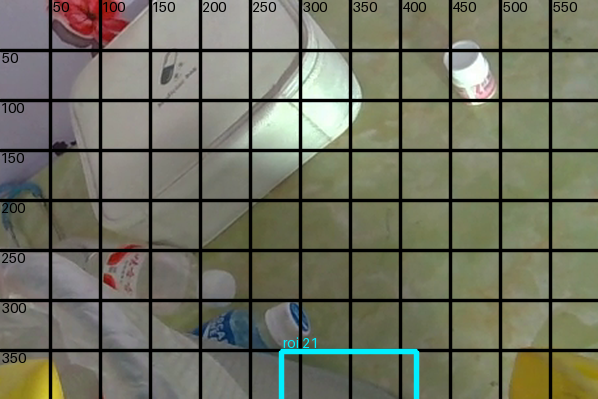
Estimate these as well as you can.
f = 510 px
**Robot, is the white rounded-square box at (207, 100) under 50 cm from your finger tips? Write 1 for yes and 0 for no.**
1

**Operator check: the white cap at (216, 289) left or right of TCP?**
It's left for the white cap at (216, 289).

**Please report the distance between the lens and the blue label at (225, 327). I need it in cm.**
Roughly 38.2 cm from the viewpoint.

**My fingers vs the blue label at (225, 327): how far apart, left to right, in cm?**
Around 4.0 cm to the left.

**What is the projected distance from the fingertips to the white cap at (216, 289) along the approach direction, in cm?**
I'd say 27.9 cm.

